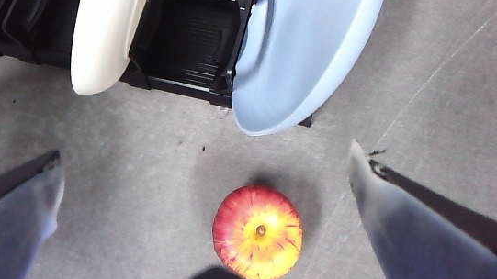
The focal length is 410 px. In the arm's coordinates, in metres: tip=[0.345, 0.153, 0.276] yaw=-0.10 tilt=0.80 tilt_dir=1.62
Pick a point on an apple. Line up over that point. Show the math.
Apple: pixel (257, 231)
Going straight down, the gripper lands at: (246, 222)
Error right in the image ≈ 0.008 m
Error up in the image ≈ -0.007 m
Image right, in the arm's axes = (cos(yaw), sin(yaw)) = (cos(-0.10), sin(-0.10)) = (0.995, -0.100)
Image up, in the arm's axes = (-sin(yaw), cos(yaw)) = (0.100, 0.995)
Move = error right × image right + error up × image up = 0.008 × (0.995, -0.100) + (-0.007) × (0.100, 0.995) = (0.007, -0.008) m
Target = tip + move = (0.345, 0.153) + (0.007, -0.008) = (0.352, 0.145) m
Length of the move = √(0.007² + (-0.008)²) = 0.011 m
Lined up to begin with (within 0.02 m)? 0.011 < 0.02, so yes
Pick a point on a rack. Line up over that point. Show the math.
Rack: pixel (185, 43)
Going straight down, the gripper lands at: (246, 222)
Error right in the image ≈ -0.062 m
Error up in the image ≈ 0.182 m
Image right, in the arm's axes = (cos(yaw), sin(yaw)) = (cos(-0.10), sin(-0.10)) = (0.995, -0.100)
Image up, in the arm's axes = (-sin(yaw), cos(yaw)) = (0.100, 0.995)
Move = error right × image right + error up × image up = -0.062 × (0.995, -0.100) + 0.182 × (0.100, 0.995) = (-0.043, 0.187) m
Target = tip + move = (0.345, 0.153) + (-0.043, 0.187) = (0.302, 0.340) m
Length of the move = √((-0.043)² + 0.187²) = 0.192 m
Lined up to begin with (within 0.02 m)? 0.192 ≥ 0.02, so no
